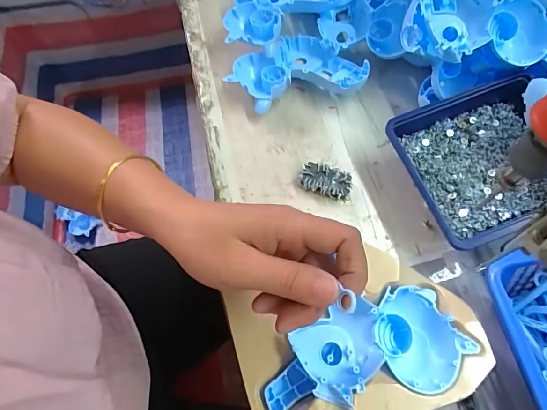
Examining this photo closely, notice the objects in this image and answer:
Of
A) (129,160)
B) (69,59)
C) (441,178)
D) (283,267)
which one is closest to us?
(283,267)

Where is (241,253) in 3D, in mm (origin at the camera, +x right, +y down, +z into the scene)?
(-17, 27, 209)

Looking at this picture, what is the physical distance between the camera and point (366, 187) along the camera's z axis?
377 millimetres

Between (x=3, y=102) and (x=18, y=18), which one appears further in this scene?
(x=18, y=18)

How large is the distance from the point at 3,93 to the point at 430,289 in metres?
0.387

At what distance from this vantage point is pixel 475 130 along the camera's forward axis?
35.2 cm

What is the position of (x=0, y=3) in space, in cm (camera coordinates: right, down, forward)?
(-77.1, -57.5, 101.5)

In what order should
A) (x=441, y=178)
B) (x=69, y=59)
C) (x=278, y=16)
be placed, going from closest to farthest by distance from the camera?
(x=441, y=178)
(x=278, y=16)
(x=69, y=59)

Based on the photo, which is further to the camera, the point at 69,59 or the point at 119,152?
the point at 69,59

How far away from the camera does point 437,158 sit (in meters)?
0.353

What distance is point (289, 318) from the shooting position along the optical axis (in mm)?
217

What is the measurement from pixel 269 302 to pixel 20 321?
14.1cm

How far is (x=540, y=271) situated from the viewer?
291 millimetres

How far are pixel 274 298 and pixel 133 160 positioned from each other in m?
0.152

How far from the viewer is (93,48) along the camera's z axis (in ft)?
3.906

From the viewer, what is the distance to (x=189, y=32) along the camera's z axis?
18.72 inches

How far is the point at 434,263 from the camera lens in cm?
34.5

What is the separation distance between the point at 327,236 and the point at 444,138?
23.1 cm

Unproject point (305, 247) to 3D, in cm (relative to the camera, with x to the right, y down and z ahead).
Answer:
(2.0, 2.4, 21.3)

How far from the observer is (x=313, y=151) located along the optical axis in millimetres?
401

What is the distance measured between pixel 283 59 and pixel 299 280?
331mm

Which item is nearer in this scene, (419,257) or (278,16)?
(419,257)

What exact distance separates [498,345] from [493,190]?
139 millimetres
